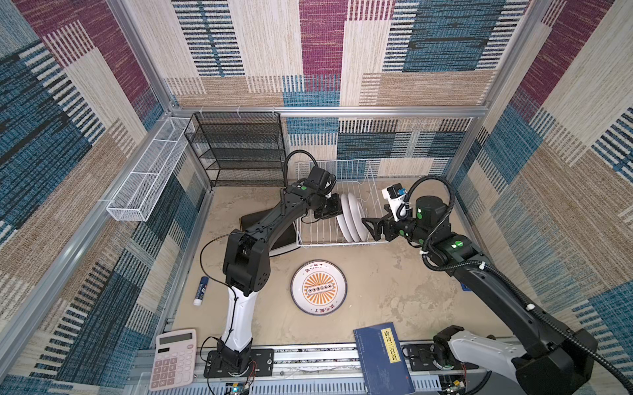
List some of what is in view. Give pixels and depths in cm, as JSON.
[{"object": "black mesh shelf rack", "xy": [226, 144], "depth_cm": 109.7}, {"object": "aluminium front rail", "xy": [331, 369], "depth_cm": 74.0}, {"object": "pink calculator", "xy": [173, 360], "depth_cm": 73.9}]
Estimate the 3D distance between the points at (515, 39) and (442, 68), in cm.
21.7
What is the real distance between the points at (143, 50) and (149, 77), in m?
0.079
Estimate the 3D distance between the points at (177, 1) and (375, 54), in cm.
60.0
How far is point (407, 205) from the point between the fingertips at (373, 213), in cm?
13.7
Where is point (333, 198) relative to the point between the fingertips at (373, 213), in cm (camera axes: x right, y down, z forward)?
-11.6, -4.6, 7.5
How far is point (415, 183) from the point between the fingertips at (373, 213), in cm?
17.9
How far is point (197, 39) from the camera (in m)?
0.774
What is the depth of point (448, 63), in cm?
84.9
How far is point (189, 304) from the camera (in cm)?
86.2
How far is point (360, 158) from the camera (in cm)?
117.9
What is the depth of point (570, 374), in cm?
38.6
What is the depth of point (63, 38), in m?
0.557
